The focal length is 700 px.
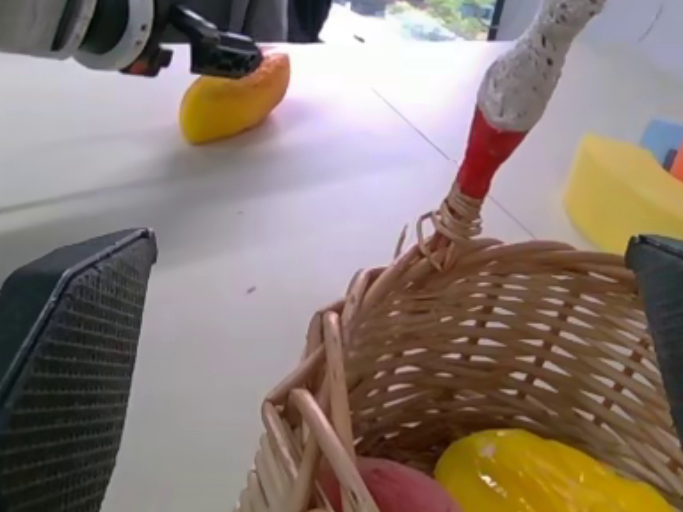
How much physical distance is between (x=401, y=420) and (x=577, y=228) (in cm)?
27.0

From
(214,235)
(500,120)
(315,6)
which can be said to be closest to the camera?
(500,120)

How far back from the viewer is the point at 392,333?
0.243 metres

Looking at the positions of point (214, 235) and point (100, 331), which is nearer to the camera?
point (100, 331)

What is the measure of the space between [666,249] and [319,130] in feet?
1.569

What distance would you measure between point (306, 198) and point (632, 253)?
0.370 m

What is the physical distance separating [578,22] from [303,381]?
4.69 inches

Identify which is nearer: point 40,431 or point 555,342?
point 40,431

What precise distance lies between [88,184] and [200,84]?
0.106 metres

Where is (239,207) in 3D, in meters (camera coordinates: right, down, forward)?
(-0.065, -0.032, 0.448)

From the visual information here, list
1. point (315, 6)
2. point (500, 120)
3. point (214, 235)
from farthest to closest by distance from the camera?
point (315, 6)
point (214, 235)
point (500, 120)

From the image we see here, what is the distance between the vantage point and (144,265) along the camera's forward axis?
0.100m

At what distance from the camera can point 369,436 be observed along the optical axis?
0.264 meters

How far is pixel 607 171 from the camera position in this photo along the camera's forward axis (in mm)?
462

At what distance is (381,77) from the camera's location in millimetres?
673

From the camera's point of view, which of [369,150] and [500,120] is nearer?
[500,120]

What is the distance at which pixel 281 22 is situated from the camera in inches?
40.07

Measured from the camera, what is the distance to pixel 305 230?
43.6 centimetres

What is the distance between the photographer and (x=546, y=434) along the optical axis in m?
0.293

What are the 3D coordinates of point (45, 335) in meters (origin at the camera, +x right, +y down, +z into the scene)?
(-0.028, 0.007, 0.067)

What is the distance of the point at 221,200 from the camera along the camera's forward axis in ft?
1.488

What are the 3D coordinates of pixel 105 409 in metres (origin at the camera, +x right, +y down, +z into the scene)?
(-0.028, 0.018, 0.083)

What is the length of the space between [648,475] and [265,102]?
1.219ft
